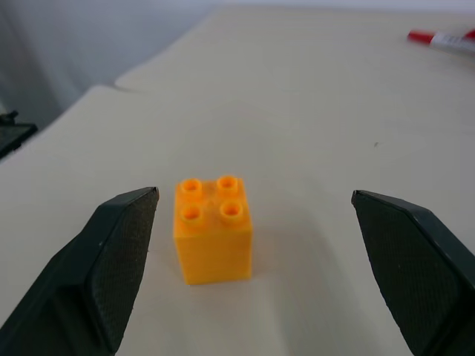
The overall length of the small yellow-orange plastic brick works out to 1.7 in.
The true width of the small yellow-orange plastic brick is 1.2 in.
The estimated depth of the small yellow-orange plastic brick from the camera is 4.4 in.
